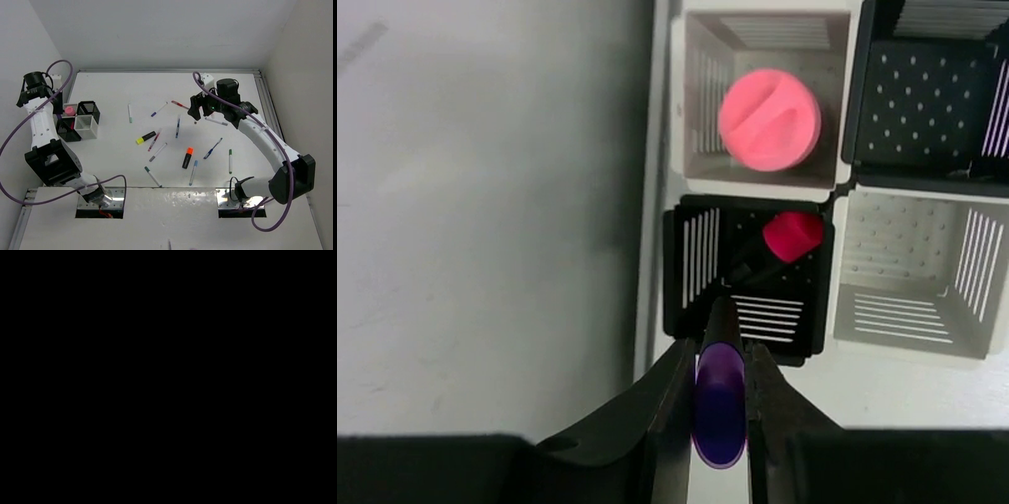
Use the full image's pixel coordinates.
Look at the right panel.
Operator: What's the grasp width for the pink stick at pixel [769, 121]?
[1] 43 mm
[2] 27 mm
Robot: 1
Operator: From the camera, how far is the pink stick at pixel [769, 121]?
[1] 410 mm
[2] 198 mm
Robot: 2
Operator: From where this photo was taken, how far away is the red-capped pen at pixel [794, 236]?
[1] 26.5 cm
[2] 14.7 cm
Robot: 1
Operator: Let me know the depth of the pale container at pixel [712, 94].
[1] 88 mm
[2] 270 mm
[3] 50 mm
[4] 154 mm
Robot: 2
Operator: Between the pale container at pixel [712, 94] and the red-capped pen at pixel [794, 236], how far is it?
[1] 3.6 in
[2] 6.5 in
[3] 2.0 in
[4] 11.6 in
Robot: 1
